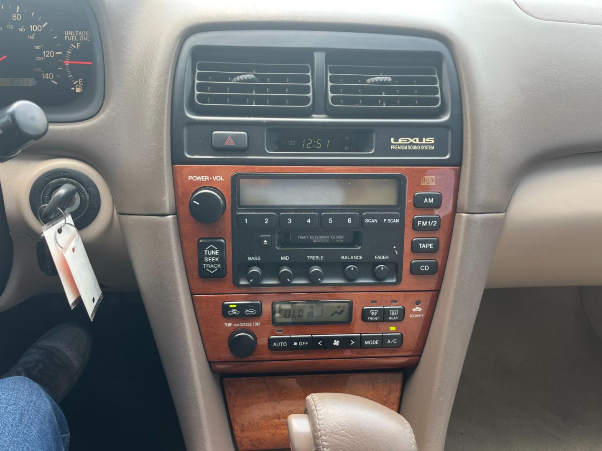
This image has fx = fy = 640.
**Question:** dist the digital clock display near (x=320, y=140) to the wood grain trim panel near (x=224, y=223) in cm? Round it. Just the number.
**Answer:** 11

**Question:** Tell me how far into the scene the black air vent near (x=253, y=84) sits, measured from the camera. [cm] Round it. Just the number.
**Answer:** 52

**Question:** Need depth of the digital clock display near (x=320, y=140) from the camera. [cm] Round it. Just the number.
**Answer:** 54

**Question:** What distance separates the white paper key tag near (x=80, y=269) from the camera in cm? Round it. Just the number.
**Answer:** 52

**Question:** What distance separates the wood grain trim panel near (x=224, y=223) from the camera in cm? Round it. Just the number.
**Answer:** 53

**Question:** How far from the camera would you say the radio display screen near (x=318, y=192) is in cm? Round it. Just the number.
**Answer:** 54

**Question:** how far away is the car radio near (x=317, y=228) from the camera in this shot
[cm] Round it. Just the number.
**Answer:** 54

